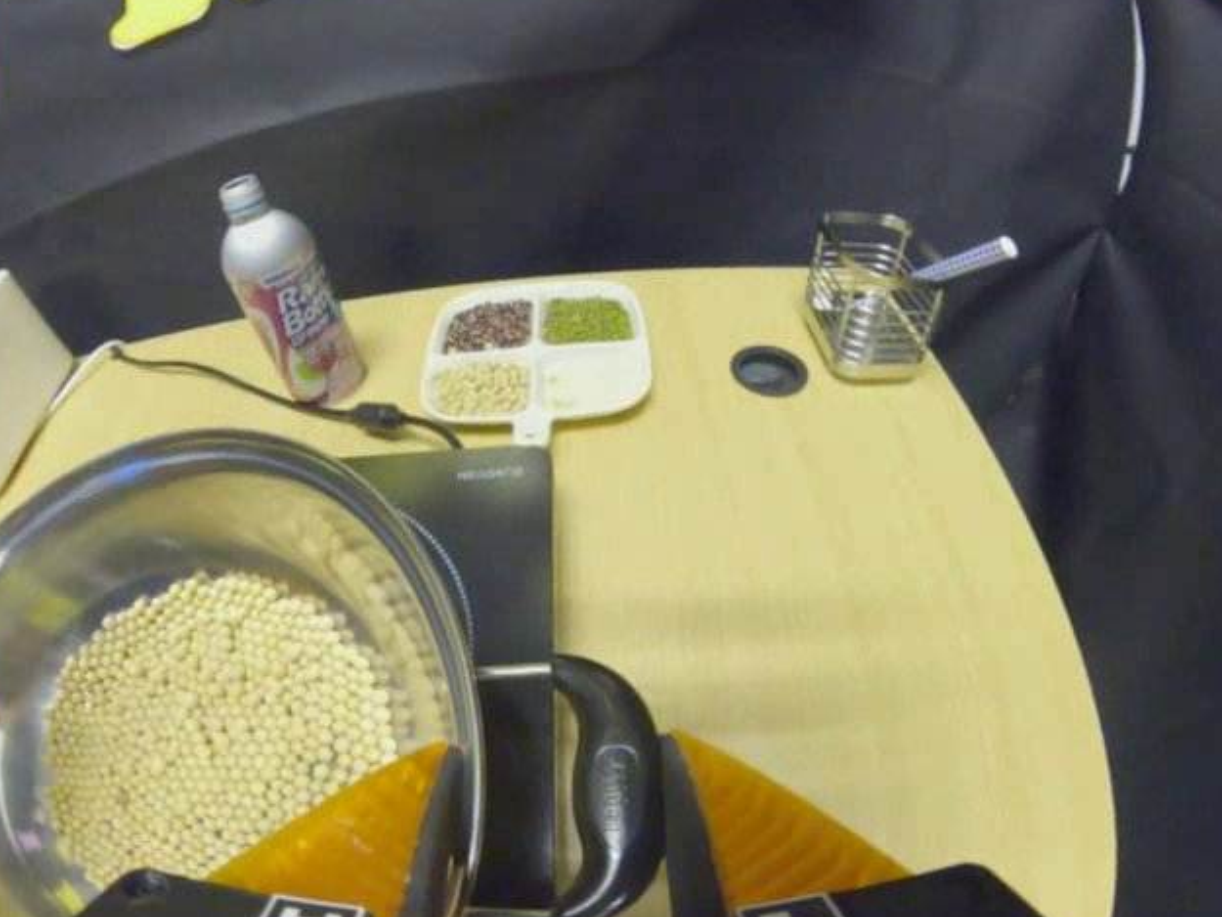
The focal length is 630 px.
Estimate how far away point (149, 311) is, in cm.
60.1
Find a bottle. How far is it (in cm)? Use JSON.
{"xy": [268, 247], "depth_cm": 34.3}
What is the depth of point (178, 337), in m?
0.562
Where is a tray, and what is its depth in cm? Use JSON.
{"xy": [589, 378], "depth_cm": 41.4}
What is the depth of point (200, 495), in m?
0.228
